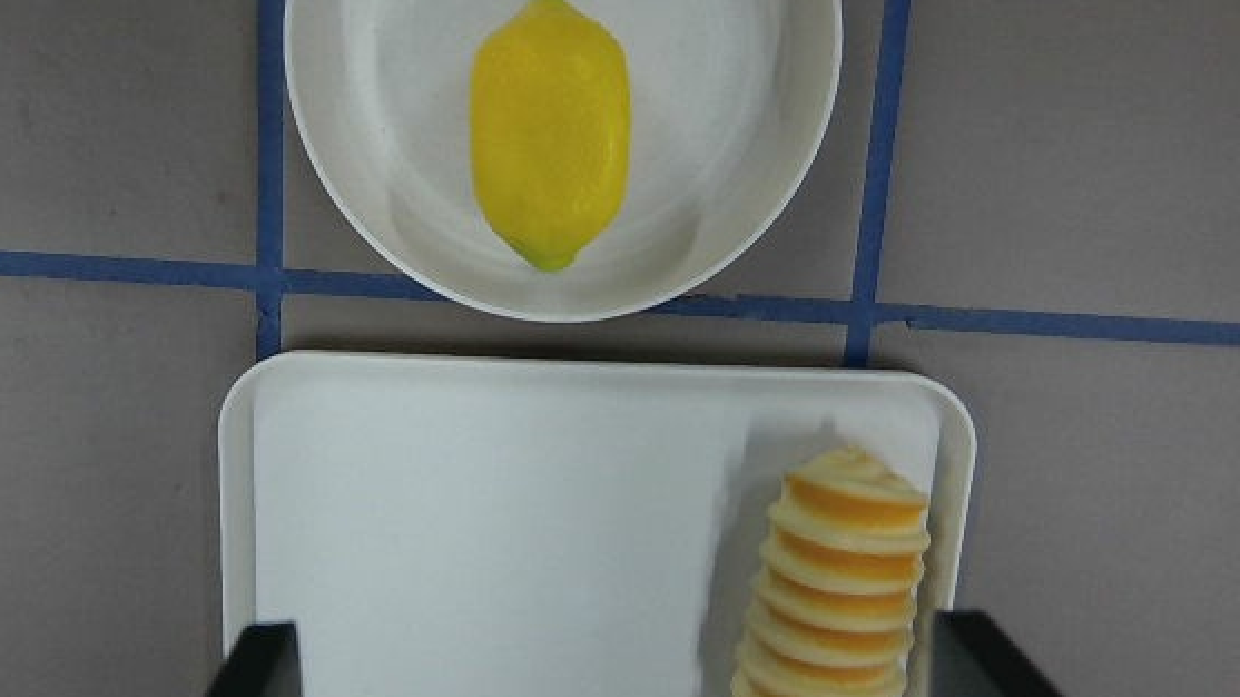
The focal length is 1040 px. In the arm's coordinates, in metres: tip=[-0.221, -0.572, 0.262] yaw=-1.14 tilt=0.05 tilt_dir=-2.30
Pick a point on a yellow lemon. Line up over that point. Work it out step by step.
Yellow lemon: pixel (550, 99)
Going straight down, the gripper lands at: (551, 323)
Gap right in the picture ≈ 0.000 m
Gap up in the picture ≈ 0.082 m
Picture right, in the arm's axes = (cos(yaw), sin(yaw)) = (cos(-1.14), sin(-1.14)) = (0.418, -0.909)
Picture up, in the arm's axes = (-sin(yaw), cos(yaw)) = (0.909, 0.418)
Move = gap right × picture right + gap up × picture up = 0.000 × (0.418, -0.909) + 0.082 × (0.909, 0.418) = (0.075, 0.034) m
Goal = tip + move = (-0.221, -0.572) + (0.075, 0.034) = (-0.146, -0.538) m
Length of the move = √(0.075² + 0.034²) = 0.082 m
Already lined up (within 0.02 m)? 0.082 ≥ 0.02, so no
